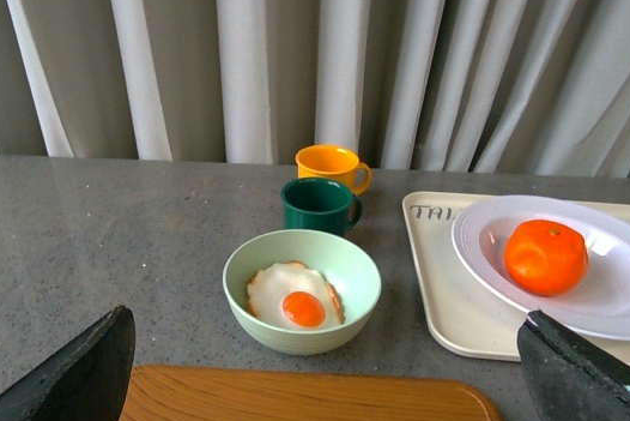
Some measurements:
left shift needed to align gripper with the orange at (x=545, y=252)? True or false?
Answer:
false
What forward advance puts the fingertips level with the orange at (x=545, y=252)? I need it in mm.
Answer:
275 millimetres ahead.
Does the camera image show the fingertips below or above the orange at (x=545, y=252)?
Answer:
The fingertips appear below the orange at (x=545, y=252) in the camera image.
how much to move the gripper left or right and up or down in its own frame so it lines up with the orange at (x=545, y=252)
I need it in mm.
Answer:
Move the gripper 229 millimetres right and 166 millimetres down.
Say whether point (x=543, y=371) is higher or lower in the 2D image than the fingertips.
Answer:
In the 2D image, point (x=543, y=371) appears lower than the fingertips.
